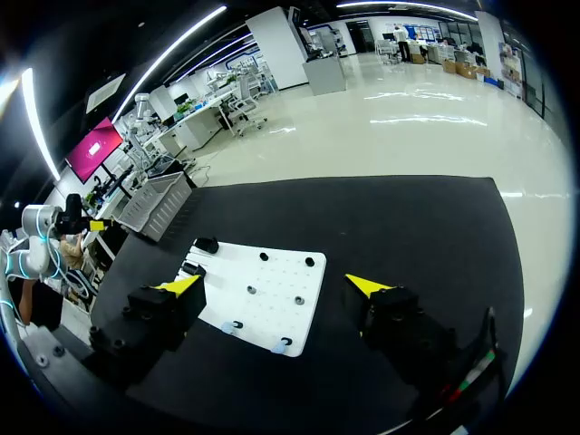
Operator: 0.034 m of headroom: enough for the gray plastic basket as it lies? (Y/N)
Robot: N
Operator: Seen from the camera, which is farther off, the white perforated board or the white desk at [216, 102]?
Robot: white desk
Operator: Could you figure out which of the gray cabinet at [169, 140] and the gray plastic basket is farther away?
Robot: gray cabinet
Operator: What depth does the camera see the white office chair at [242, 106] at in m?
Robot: 3.135
